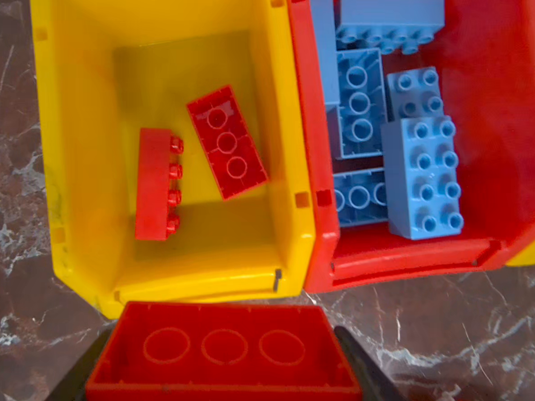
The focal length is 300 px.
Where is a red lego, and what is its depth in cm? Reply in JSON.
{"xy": [216, 115], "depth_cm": 19.5}
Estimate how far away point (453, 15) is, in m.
0.185
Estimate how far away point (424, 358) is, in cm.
21.1
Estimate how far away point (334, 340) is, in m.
0.082
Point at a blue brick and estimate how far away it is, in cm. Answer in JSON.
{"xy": [420, 159], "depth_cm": 16.9}
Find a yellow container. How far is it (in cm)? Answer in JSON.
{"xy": [159, 22], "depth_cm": 19.2}
